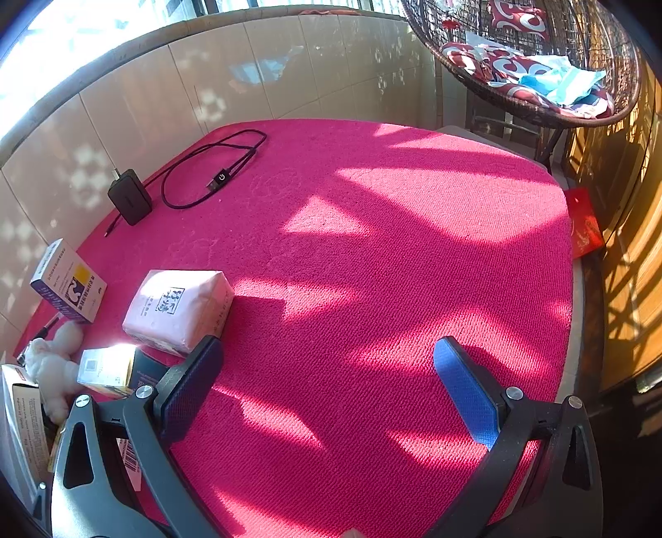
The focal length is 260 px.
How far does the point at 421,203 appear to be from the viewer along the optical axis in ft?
0.581

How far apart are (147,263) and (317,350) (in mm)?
195

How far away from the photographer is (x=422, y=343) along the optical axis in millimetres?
116

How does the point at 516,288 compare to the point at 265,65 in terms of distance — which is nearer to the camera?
the point at 516,288

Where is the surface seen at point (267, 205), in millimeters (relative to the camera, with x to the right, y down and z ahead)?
(-53, -57, 215)

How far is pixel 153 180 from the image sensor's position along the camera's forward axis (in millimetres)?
340

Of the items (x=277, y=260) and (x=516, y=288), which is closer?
(x=516, y=288)

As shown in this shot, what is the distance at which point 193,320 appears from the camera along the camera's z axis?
12.2 centimetres

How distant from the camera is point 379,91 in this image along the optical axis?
88.5cm

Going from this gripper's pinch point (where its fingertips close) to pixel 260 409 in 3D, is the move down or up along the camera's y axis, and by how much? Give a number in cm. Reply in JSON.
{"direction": "down", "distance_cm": 3.3}

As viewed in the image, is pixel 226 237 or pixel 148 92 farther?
pixel 148 92

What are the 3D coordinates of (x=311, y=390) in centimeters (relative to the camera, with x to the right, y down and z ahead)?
(-0.8, 5.8, 11.3)

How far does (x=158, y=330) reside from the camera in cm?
11.9

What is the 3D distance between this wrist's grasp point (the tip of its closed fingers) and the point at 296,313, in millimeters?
26

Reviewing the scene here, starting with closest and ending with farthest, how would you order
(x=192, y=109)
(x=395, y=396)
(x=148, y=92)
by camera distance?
(x=395, y=396)
(x=148, y=92)
(x=192, y=109)

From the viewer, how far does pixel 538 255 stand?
12.6 cm

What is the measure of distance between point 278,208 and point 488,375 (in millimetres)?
191

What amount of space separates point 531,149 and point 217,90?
1.870 m

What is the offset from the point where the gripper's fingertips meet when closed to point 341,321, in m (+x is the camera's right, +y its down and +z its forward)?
(0.006, -0.010, 0.004)

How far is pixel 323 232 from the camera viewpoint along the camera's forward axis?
0.583ft

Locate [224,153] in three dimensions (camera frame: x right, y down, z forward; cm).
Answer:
(-15.5, -17.4, 33.0)

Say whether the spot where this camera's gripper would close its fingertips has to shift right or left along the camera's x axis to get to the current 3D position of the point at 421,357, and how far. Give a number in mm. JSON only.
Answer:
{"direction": "right", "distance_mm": 44}

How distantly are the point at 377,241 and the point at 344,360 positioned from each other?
0.080 meters

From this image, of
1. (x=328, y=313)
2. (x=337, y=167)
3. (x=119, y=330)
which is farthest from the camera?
(x=337, y=167)

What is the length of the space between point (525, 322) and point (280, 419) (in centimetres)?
13.7

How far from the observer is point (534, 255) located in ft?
0.418

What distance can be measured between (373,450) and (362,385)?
32 millimetres
